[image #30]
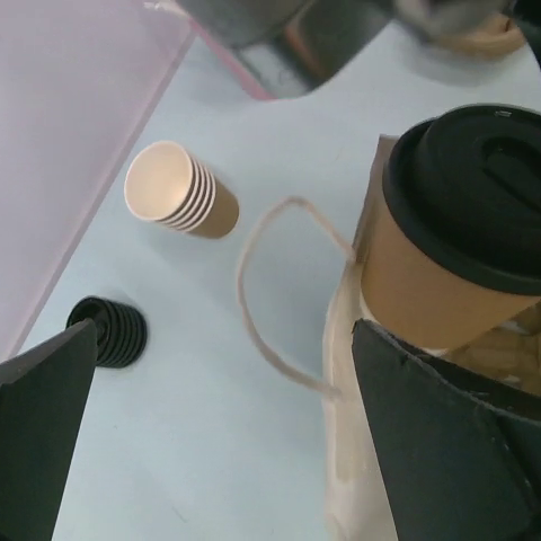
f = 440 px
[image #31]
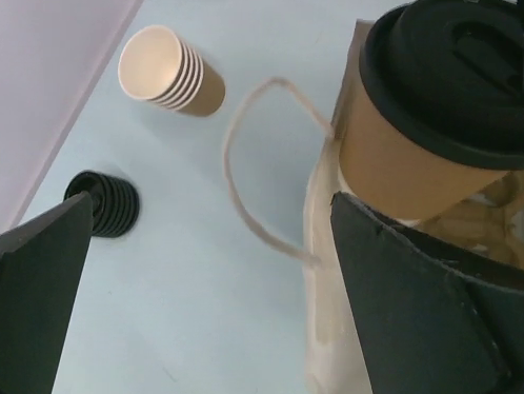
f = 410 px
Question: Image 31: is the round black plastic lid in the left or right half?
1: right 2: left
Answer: 1

